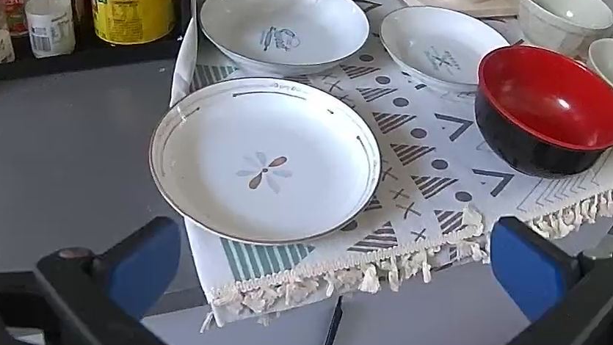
Sorting the image centre and the red bowl at <550, 117> by x descending, which comes first, the centre or the object?
(a) the centre
(b) the object
b
To push the patterned cloth at <417, 132> off the nearer of the photo's left and right edges, which side of it do I poke, left or right?
(a) left
(b) right
a
Which side should I shove the small plate at <443, 44> from, right or left, so it slides out of the frame across the closer side edge?
(a) right
(b) left
b
